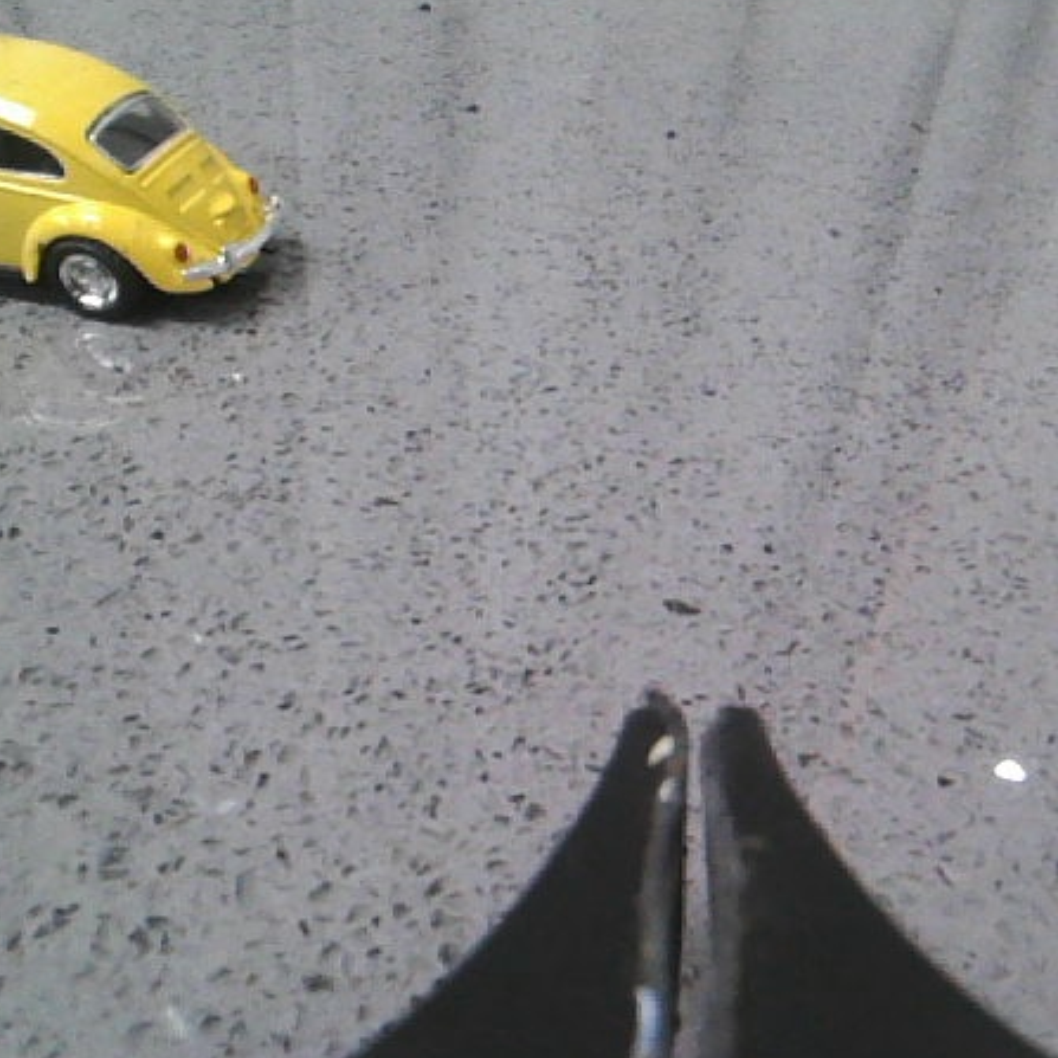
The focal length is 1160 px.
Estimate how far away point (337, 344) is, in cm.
26.3
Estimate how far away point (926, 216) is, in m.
0.368
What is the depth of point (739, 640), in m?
0.209
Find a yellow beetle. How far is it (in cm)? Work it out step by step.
Location: (69, 178)
Edge pixels: (41, 280), (124, 71)
Apparent span = √((124 − 41)² + (280 − 71)²) = 225 px
Real span ≈ 4.8 cm
Distance from the camera = focal length × real span / apparent span = 1160 × 4.8 / 225 = 24.7 cm
